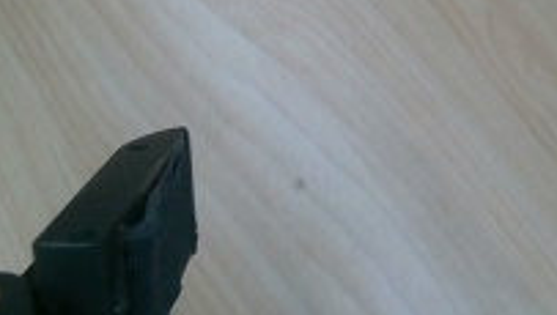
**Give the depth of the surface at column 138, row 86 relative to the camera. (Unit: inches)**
About 8.4 in.

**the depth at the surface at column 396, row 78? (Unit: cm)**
About 23.5 cm.

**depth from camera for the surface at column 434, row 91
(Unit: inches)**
About 9.3 in.

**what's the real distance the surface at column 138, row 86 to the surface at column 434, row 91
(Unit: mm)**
About 114 mm.

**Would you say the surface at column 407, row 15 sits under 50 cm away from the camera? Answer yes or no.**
Yes.

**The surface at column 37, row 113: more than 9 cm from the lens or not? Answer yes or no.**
Yes.

